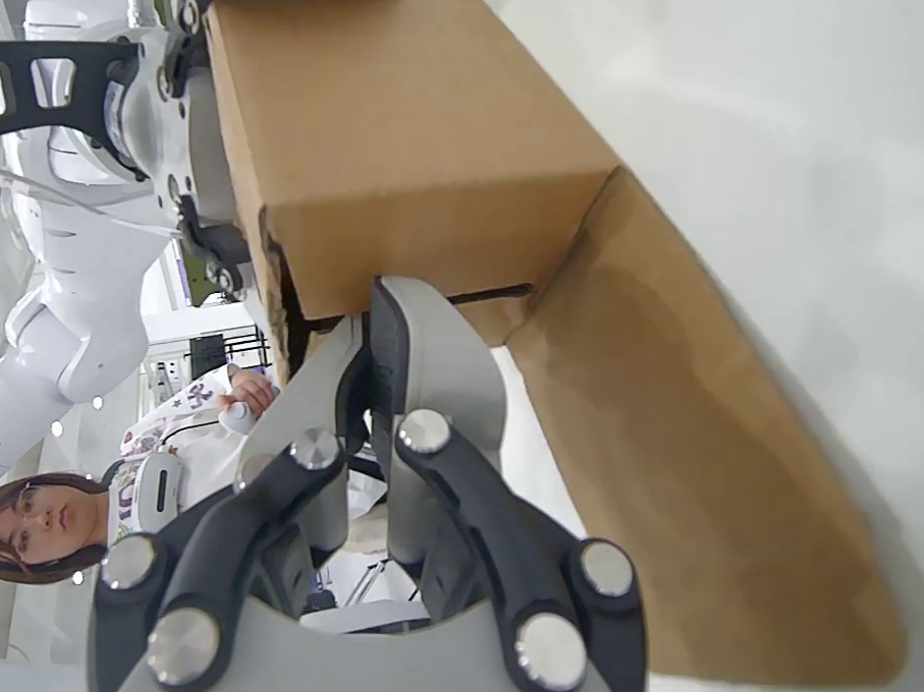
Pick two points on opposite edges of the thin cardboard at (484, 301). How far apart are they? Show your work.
Physical span: about 20.9 cm
Opposite edges: (226, 1), (813, 685)
Span in pixels = sqrt((813 - 226)^2 + (685 - 1)^2) = 901 px
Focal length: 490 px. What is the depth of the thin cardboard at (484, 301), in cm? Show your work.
Depth = focal length * physical span / span in pixels = 490 * 20.9 / 901 = 11.4 cm
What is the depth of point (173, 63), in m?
0.165
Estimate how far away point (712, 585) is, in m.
0.101
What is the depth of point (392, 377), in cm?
10.8
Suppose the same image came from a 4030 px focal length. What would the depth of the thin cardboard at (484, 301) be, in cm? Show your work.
Depth = focal length * physical span / span in pixels = 4030 * 20.9 / 901 = 93.5 cm
